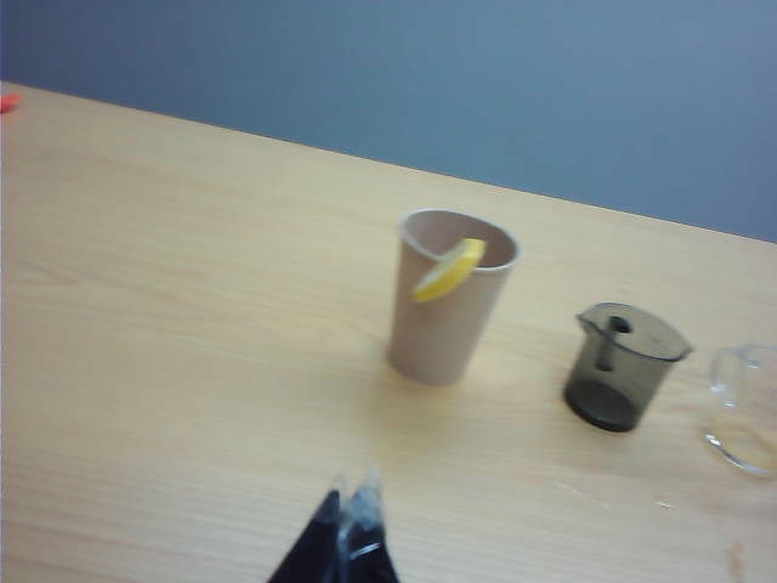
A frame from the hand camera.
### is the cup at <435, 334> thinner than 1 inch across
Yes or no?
no

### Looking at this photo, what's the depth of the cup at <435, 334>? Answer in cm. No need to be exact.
32 centimeters

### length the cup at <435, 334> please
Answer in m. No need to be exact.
0.11 meters

